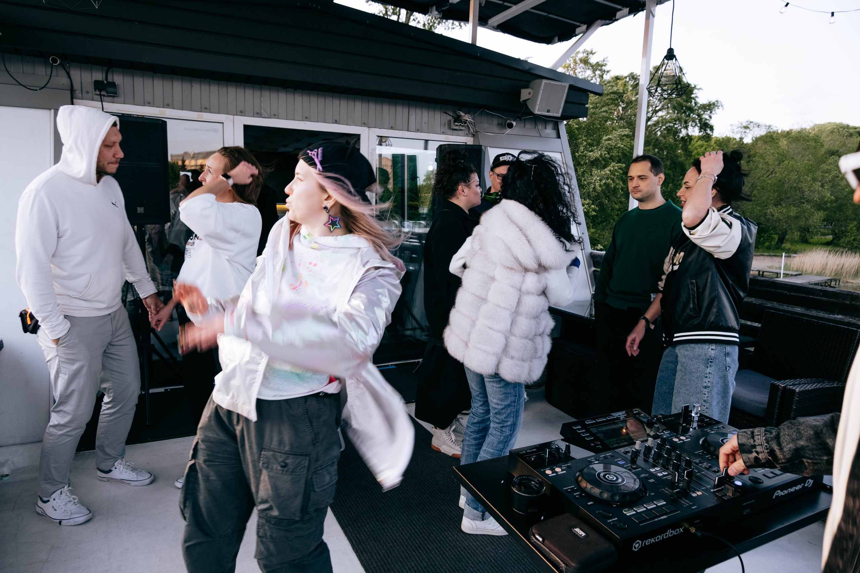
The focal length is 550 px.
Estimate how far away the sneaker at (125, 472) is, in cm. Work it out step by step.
Opposite edges: (98, 469), (154, 478)
True size across the line of sight ≈ 28.9 cm
Size in pixels = √((154 - 98)² + (478 - 469)²) = 57 px
Distance = focal length · true size / size in pixels = 550 · 28.9 / 57 = 278.9 cm
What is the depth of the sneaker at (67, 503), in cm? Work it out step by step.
Opposite edges: (36, 511), (90, 511)
True size across the line of sight ≈ 24.4 cm
Size in pixels = 90 - 36 = 54 px
Distance = focal length · true size / size in pixels = 550 · 24.4 / 54 = 248.5 cm
